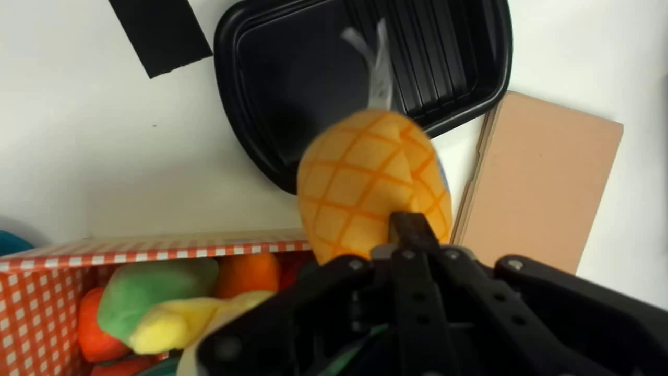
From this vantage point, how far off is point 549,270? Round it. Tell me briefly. Roughly 0.12 metres from the viewpoint.
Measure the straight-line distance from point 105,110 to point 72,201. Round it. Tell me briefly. 0.07 metres
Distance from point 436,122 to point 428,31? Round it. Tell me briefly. Just about 0.08 metres.
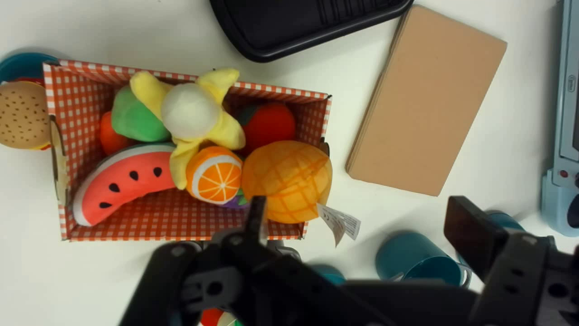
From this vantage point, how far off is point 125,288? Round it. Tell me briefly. Roughly 0.49 metres from the viewpoint.
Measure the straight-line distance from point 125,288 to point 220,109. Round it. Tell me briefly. 0.34 metres
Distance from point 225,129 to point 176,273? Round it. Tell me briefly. Just about 0.23 metres.
